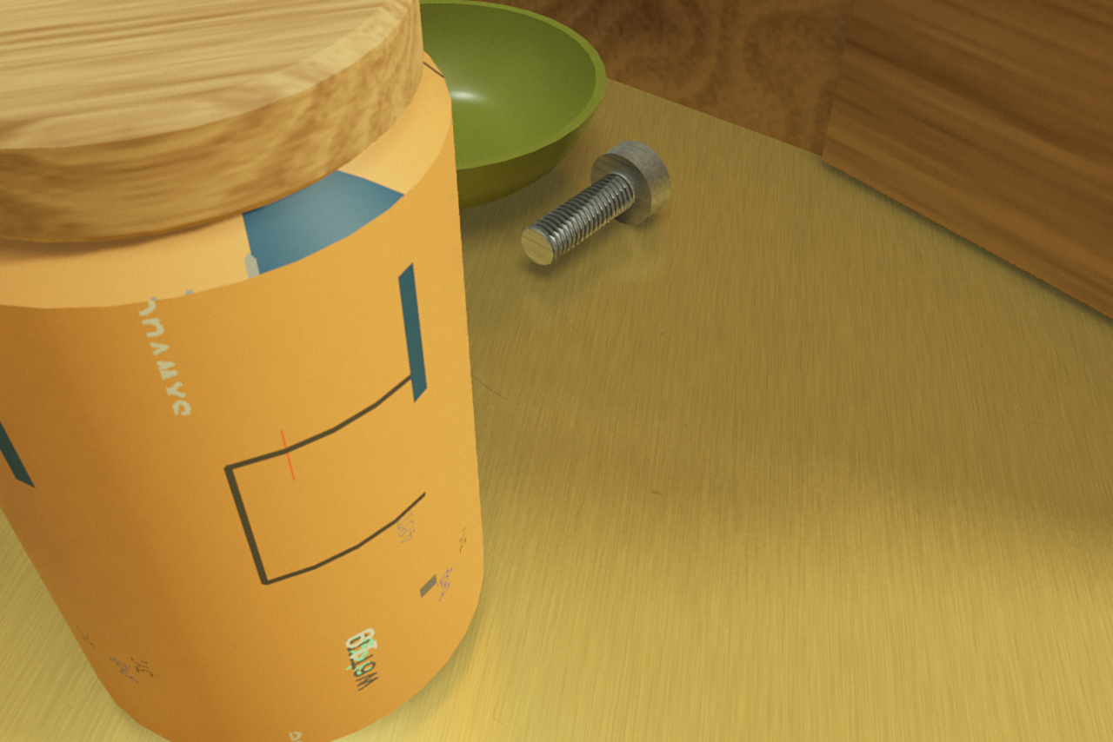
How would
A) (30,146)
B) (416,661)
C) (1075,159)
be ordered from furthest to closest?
(1075,159)
(416,661)
(30,146)

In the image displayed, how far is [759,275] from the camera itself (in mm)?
295

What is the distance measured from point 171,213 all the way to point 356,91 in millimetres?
25

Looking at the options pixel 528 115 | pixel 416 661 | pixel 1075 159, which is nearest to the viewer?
pixel 416 661

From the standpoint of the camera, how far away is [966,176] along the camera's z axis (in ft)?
0.965

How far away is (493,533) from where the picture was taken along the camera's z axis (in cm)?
22.9

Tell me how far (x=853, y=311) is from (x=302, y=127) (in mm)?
201

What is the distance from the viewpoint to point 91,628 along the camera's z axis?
16.7 cm

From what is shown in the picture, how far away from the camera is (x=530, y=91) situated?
0.346 m

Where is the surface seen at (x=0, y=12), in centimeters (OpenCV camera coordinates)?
(-6.4, -4.2, 12.1)

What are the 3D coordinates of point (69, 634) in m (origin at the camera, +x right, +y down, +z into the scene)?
(-0.098, 0.053, 0.210)

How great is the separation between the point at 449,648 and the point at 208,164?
117 millimetres

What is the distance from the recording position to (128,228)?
11.2 centimetres

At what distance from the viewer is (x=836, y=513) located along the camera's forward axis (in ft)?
0.767

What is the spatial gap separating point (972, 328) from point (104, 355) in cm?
22.8

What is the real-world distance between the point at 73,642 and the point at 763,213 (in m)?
0.218

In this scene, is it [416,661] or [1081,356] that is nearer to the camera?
[416,661]

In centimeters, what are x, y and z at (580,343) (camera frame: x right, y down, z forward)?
(0.6, -0.7, 27.4)

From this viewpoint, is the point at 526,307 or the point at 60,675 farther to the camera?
the point at 526,307

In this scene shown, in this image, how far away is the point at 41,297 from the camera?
11.4 cm

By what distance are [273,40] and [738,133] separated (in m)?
0.255

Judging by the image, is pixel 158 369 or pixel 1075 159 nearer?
pixel 158 369

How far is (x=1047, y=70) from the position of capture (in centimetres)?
26.2
